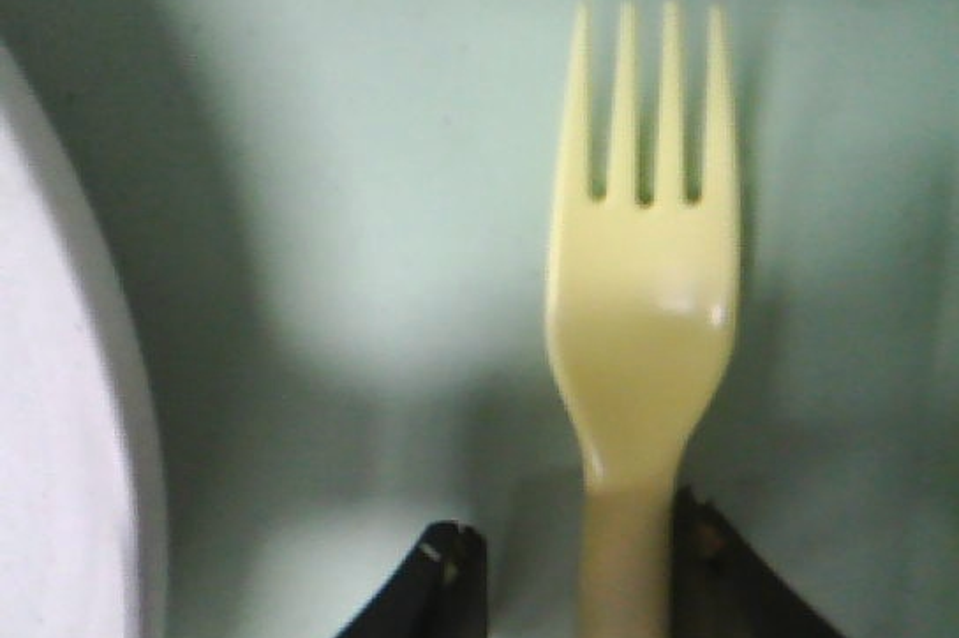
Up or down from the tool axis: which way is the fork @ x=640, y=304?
Move up.
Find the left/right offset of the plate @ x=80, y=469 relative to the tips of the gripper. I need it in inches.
Roughly 2.8 inches to the left.
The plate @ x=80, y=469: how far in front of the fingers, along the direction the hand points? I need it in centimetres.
1.3 centimetres from the fingertips.
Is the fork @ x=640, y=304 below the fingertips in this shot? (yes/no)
No.
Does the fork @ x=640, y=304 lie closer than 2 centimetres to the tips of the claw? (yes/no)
No.
